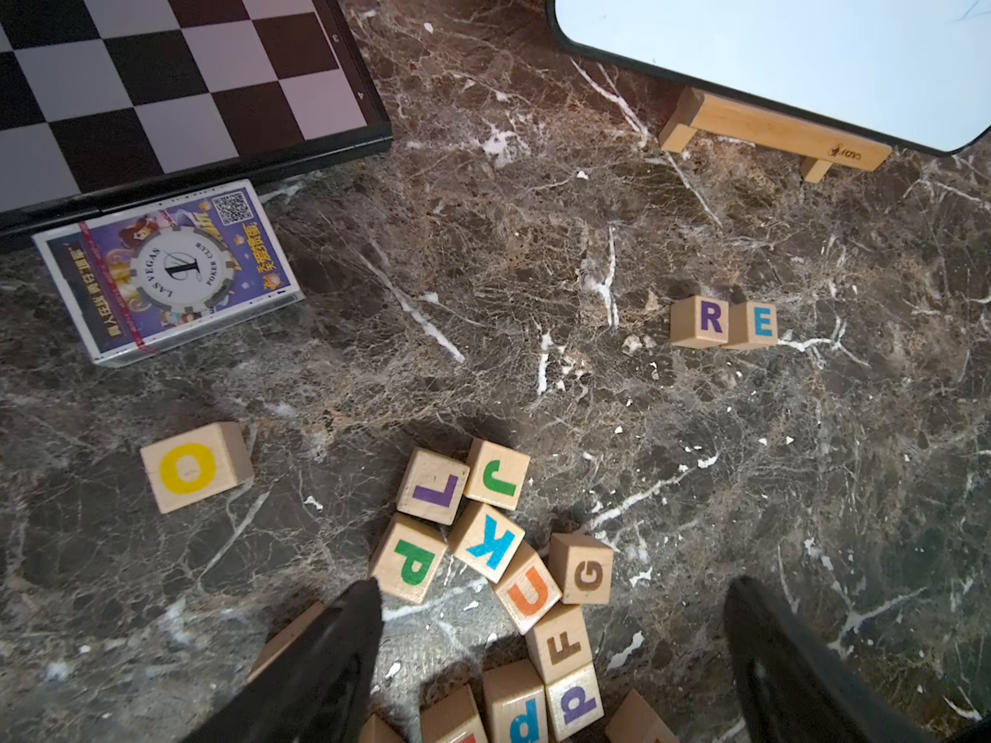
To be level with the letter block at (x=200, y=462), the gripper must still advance 8 cm.
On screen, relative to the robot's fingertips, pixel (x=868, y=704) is lower.
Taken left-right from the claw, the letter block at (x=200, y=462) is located 16 cm left.
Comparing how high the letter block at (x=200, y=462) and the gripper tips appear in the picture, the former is higher.
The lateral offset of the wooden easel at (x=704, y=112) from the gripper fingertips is 11 cm right.
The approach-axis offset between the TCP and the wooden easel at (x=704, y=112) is 26 cm.
